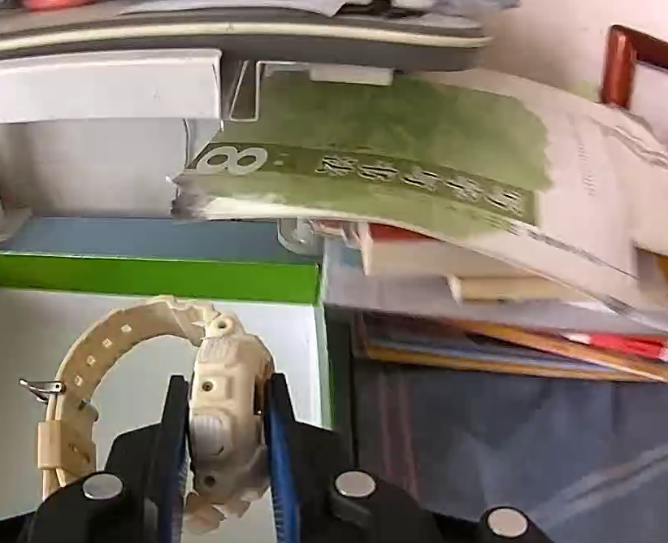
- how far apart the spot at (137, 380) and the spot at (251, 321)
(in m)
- Around 0.091 m, point to point.
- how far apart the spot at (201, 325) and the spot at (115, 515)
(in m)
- Around 0.066 m, point to point.
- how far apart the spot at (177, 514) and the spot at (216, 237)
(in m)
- Around 0.445 m, point to point.
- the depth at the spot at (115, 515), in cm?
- Approximately 6.7 cm.
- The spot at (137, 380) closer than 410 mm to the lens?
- Yes.
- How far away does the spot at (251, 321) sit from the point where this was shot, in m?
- 0.353 m.
